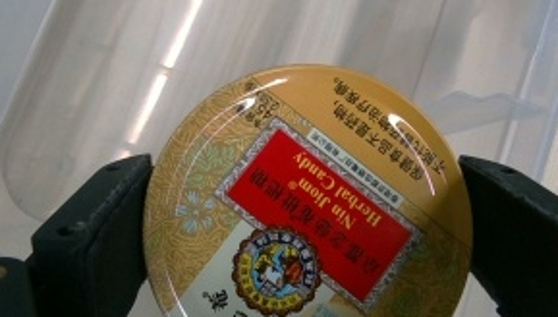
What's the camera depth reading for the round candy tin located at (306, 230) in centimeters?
8.3 centimetres
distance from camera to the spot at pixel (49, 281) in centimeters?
6.5 centimetres
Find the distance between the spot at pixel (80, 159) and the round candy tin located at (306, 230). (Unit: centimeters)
15.4 centimetres
